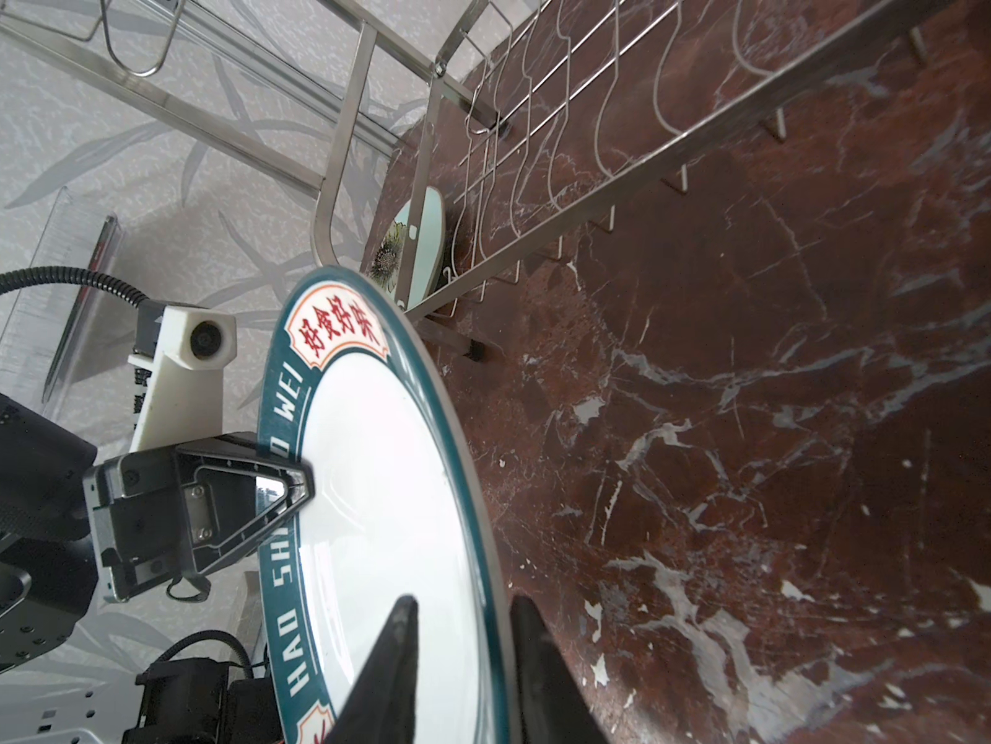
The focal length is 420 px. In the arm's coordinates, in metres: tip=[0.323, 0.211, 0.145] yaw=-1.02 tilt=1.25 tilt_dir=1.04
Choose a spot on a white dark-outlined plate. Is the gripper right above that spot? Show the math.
White dark-outlined plate: at (388, 535)
Going straight down, the gripper lands at: (736, 620)
Offset right in the picture ≈ -0.057 m
Offset up in the picture ≈ 0.027 m
Picture right, in the arm's axes = (cos(yaw), sin(yaw)) = (cos(-1.02), sin(-1.02)) = (0.523, -0.852)
Picture up, in the arm's axes = (-sin(yaw), cos(yaw)) = (0.852, 0.523)
Move = offset right × picture right + offset up × picture up = -0.057 × (0.523, -0.852) + 0.027 × (0.852, 0.523) = (-0.007, 0.063) m
New position = tip + move = (0.323, 0.211) + (-0.007, 0.063) = (0.316, 0.274) m
Length of the move = √((-0.007)² + 0.063²) = 0.063 m
Lined up (within 0.02 m)? 0.063 ≥ 0.02, so no
